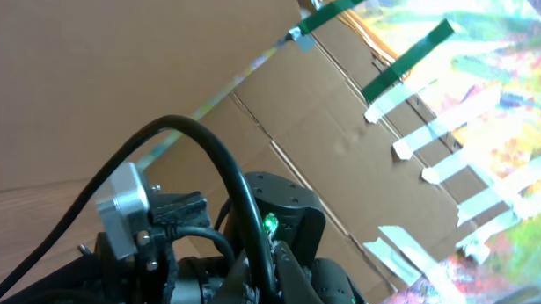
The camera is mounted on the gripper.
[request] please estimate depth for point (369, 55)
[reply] Approximately 34.9 inches.
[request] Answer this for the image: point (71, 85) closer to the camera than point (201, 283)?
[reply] no
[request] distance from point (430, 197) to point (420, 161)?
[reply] roughly 4.4 inches
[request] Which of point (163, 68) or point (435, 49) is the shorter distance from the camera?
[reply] It's point (163, 68).
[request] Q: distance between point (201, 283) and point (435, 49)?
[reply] They're about 37.2 inches apart.
